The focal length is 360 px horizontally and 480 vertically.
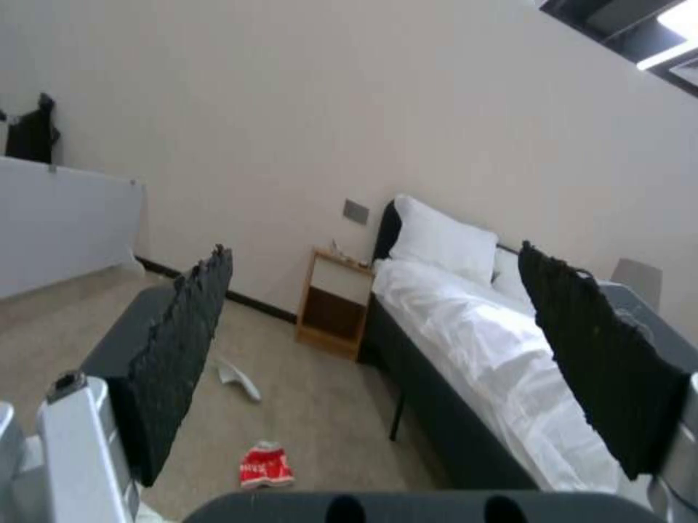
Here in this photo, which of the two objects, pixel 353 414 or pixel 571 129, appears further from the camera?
pixel 571 129

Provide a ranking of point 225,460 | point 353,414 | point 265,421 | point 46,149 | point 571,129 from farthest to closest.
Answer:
point 571,129 > point 46,149 > point 353,414 > point 265,421 > point 225,460

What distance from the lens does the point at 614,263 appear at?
2.79 metres

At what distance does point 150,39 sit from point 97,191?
2.927ft

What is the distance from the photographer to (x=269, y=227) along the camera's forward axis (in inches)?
94.34

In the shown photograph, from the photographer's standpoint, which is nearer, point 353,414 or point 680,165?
point 353,414

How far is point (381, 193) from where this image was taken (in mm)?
2498

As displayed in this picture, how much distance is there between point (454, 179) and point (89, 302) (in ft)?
7.39

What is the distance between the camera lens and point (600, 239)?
2.76 m

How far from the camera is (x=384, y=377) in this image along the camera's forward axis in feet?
7.00

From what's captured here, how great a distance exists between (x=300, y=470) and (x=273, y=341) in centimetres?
96.5

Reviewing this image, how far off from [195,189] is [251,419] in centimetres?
146.1

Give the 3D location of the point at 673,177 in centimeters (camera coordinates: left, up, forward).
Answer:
(-256.1, 50.4, 277.0)

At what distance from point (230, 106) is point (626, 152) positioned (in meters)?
2.93

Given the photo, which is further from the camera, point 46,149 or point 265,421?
point 46,149

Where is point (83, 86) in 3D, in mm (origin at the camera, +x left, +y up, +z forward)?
(1644, 816, 2161)

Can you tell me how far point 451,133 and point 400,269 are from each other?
1061mm

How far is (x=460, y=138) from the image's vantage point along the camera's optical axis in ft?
8.27

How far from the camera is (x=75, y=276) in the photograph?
1714 mm

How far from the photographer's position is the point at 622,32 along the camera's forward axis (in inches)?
97.69

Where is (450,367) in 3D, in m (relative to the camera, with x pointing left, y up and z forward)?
(-0.322, -0.252, 1.126)

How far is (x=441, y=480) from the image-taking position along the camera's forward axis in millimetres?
1354

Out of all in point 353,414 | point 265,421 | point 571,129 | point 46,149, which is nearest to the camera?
point 265,421
